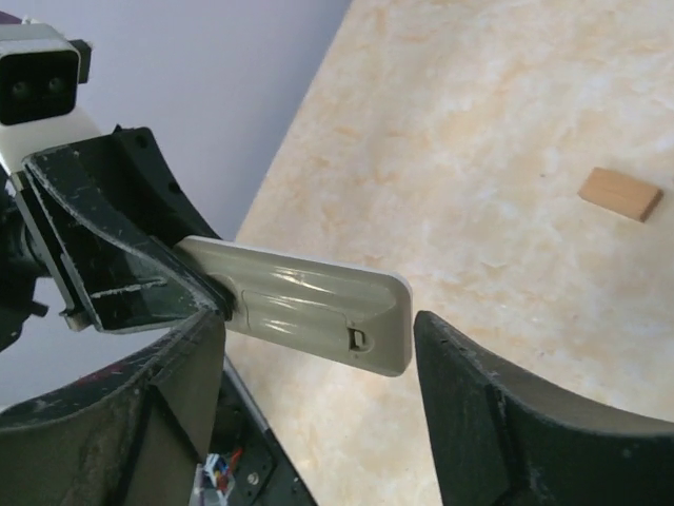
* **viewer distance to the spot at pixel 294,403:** 552 mm
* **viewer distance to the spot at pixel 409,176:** 522 mm
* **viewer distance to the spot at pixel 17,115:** 225 mm
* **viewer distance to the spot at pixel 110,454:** 74 mm
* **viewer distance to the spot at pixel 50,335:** 736 mm
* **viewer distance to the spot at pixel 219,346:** 148 mm
